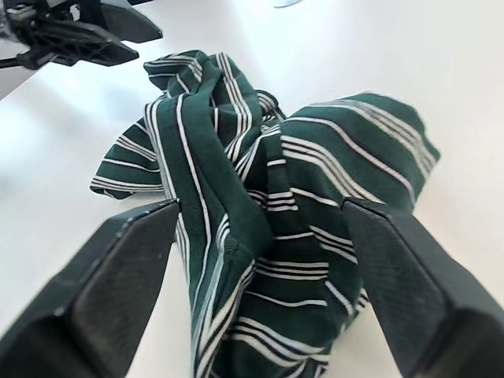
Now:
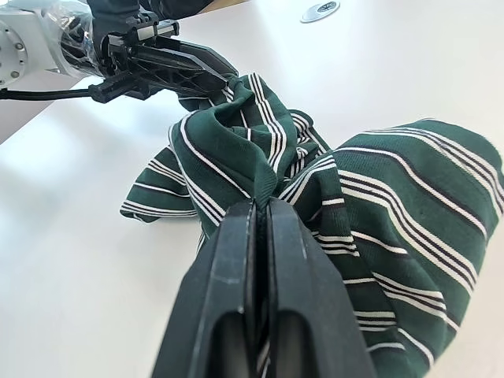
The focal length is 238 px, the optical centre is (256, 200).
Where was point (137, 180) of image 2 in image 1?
[106, 156]
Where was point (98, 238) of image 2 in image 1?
[65, 217]
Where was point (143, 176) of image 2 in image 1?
[112, 152]
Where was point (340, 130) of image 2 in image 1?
hidden
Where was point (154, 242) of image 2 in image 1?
hidden
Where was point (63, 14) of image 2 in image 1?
out of view
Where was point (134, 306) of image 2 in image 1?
hidden
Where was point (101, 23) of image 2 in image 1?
out of view
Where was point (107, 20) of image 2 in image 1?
out of view
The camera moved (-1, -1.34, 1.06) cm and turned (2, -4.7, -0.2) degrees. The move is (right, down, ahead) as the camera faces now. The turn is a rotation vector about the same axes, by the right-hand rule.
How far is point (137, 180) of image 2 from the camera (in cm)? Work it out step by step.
Same point in image 1: (106, 156)
Lens distortion: small
Without the rotation = (106, 156) rotated by (-2, 4.7, 0.2) degrees = (133, 166)
Parallax in y = 166 − 180 = -14 px
Pixels from centre = 166 − 200 = -34 px
Depth = (focal length × move down − pixels from centre × move ahead) / parallax = (238 × (-1.34) − (-34) × 1.06) / (-14) = (-318.92 − (-36.04)) / (-14) = -282.88 / (-14) = 20.2 cm
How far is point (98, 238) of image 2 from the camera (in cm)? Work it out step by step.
Same point in image 1: (65, 217)
Lens distortion: small
Without the rotation = (65, 217) rotated by (-2, 4.7, 0.2) degrees = (95, 224)
Parallax in y = 224 − 238 = -14 px
Pixels from centre = 224 − 200 = 24 px
Depth = (focal length × move down − pixels from centre × move ahead) / parallax = (238 × (-1.34) − 24 × 1.06) / (-14) = (-318.92 − 25.44) / (-14) = -344.36 / (-14) = 24.6 cm
